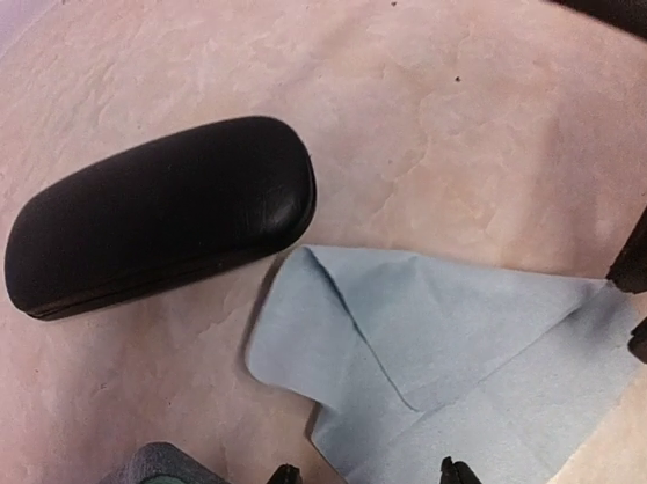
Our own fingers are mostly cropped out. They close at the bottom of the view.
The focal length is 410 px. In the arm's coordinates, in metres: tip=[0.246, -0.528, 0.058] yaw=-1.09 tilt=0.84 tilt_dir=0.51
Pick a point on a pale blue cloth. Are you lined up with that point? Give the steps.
Pale blue cloth: pixel (431, 359)
Where the gripper would land if it went straight down: (377, 467)
Offset right in the picture ≈ 0.022 m
Offset up in the picture ≈ 0.040 m
Picture right, in the arm's axes = (cos(yaw), sin(yaw)) = (cos(-1.09), sin(-1.09)) = (0.462, -0.887)
Picture up, in the arm's axes = (-sin(yaw), cos(yaw)) = (0.887, 0.462)
Move = offset right * picture right + offset up * picture up = 0.022 * (0.462, -0.887) + 0.040 * (0.887, 0.462) = (0.046, -0.001) m
New position = tip + move = (0.246, -0.528) + (0.046, -0.001) = (0.292, -0.529) m
Length of the move = sqrt(0.046^2 + (-0.001)^2) = 0.046 m
Lined up (within 0.02 m)? 0.046 >= 0.02, so no
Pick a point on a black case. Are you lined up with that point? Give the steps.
Black case: pixel (195, 203)
Where the gripper would land if it went straight down: (377, 467)
Offset right in the picture ≈ -0.065 m
Offset up in the picture ≈ 0.094 m
Picture right, in the arm's axes = (cos(yaw), sin(yaw)) = (cos(-1.09), sin(-1.09)) = (0.462, -0.887)
Picture up, in the arm's axes = (-sin(yaw), cos(yaw)) = (0.887, 0.462)
Move = offset right * picture right + offset up * picture up = -0.065 * (0.462, -0.887) + 0.094 * (0.887, 0.462) = (0.053, 0.101) m
New position = tip + move = (0.246, -0.528) + (0.053, 0.101) = (0.299, -0.427) m
Length of the move = sqrt(0.053^2 + 0.101^2) = 0.114 m
Lined up (within 0.02 m)? 0.114 >= 0.02, so no
